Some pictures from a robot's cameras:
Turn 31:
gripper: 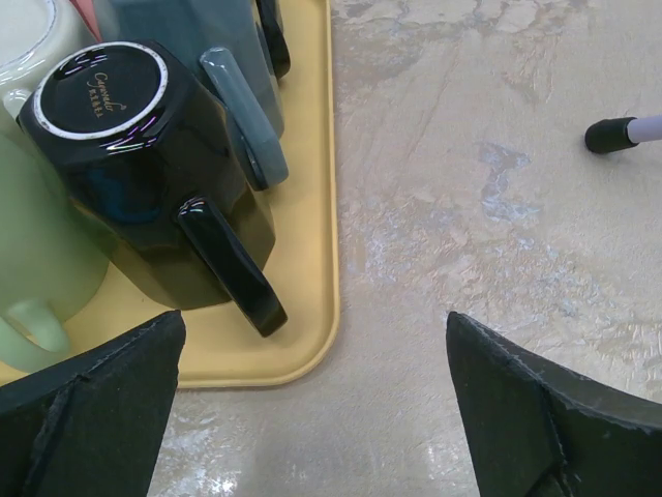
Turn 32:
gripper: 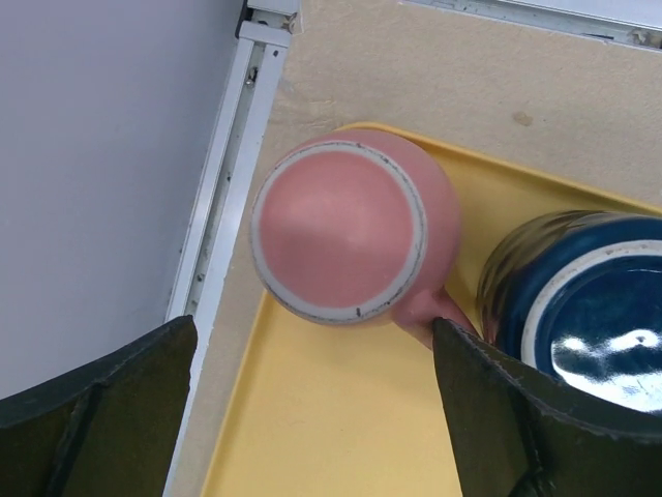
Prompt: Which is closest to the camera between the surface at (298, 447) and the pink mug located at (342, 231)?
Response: The pink mug located at (342, 231).

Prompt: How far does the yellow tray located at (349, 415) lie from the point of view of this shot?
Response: About 24.6cm.

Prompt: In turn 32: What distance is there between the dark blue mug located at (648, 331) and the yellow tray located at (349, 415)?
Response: About 15.8cm.

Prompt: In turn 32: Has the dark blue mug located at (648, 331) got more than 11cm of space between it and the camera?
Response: Yes.

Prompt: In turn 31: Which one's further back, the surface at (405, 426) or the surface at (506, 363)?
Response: The surface at (405, 426).

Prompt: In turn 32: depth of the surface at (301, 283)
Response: About 13.7cm.

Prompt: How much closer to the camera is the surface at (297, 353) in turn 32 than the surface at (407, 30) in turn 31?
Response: 7.6cm.

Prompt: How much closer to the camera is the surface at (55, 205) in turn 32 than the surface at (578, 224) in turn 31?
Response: 3.4cm.

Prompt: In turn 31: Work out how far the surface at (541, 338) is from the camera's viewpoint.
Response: About 22.1cm.

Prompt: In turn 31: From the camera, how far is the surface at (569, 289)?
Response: About 23.1cm.

